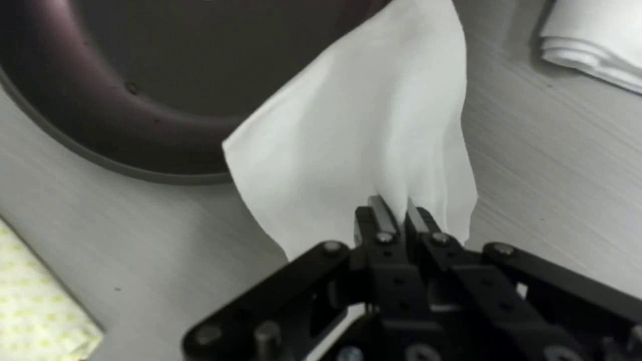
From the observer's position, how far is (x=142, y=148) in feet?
0.829

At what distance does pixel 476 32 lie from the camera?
0.241 metres

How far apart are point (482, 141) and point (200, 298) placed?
0.816ft

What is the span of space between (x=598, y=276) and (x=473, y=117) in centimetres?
13.8

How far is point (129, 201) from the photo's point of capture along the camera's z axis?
300 millimetres

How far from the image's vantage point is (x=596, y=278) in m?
0.252

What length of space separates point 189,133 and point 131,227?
0.099 m

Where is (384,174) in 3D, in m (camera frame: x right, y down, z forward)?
(0.027, -0.003, 0.159)

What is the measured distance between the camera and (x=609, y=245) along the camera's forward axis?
248 mm

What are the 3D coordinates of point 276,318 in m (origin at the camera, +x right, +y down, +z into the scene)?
(-0.012, 0.034, 0.092)

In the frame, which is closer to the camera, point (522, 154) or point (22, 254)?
point (522, 154)

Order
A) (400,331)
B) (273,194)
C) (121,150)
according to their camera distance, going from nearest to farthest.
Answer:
1. (400,331)
2. (273,194)
3. (121,150)

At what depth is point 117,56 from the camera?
11.02 inches

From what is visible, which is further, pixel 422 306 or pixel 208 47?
pixel 208 47

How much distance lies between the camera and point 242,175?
0.189 meters

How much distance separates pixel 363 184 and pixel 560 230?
6.62 inches

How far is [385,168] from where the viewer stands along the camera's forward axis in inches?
6.24

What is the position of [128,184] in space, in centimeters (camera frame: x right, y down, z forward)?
(-15.7, 0.2, 29.7)

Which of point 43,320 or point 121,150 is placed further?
point 43,320

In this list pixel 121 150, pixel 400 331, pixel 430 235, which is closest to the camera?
pixel 400 331

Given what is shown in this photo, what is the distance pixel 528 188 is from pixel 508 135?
3.9 cm

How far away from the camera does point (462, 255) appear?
120 millimetres

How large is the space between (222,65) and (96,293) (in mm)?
224
